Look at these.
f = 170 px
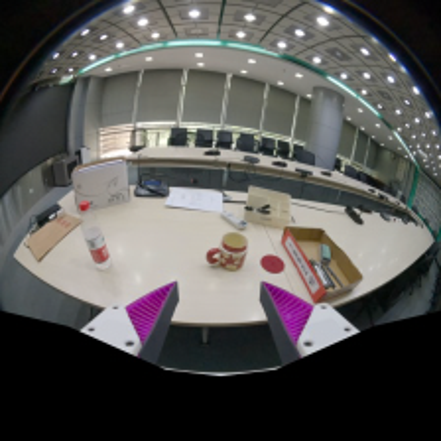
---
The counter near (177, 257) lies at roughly 0.6 m from the camera.
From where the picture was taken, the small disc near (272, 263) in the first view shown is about 0.6 m away.
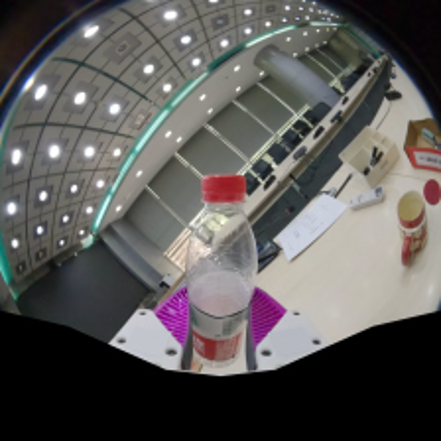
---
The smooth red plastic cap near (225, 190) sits 0.1 m from the camera.
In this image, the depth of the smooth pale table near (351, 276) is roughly 0.3 m.
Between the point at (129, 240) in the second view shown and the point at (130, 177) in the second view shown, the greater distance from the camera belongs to the point at (129, 240) in the second view shown.
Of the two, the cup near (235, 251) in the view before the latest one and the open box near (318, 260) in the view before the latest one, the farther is the open box.
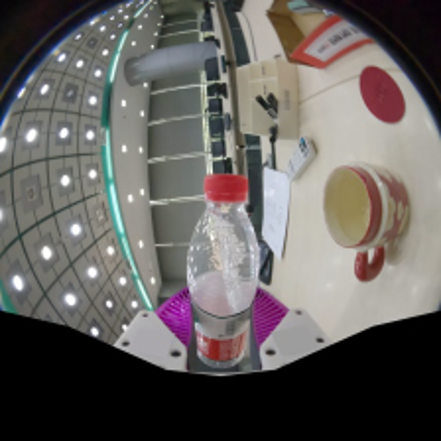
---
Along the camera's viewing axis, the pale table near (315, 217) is 0.3 m out.
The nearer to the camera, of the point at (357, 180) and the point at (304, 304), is the point at (357, 180).
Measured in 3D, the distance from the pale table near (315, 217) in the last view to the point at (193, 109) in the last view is 5.6 m.
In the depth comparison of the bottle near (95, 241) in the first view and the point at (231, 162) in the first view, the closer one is the bottle near (95, 241) in the first view.
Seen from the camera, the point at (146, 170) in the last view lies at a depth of 4.8 m.
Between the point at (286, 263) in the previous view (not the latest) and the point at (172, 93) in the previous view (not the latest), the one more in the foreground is the point at (286, 263) in the previous view (not the latest).
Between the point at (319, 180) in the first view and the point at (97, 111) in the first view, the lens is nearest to the point at (319, 180) in the first view.
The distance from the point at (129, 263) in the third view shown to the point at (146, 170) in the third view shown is 2.9 m.
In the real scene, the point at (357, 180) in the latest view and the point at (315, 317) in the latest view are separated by 0.4 m, point to point.
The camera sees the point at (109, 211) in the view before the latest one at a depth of 3.8 m.
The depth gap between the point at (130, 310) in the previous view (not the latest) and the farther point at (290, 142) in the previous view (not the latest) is 0.9 m.
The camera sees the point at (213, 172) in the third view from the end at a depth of 2.3 m.
